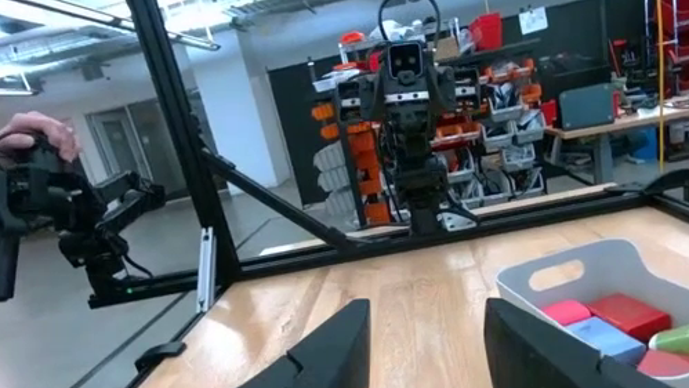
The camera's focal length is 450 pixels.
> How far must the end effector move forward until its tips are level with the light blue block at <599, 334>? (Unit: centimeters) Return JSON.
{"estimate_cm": 22.3}
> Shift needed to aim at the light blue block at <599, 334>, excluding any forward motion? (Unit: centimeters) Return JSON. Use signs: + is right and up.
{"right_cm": 16.9, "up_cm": -14.7}
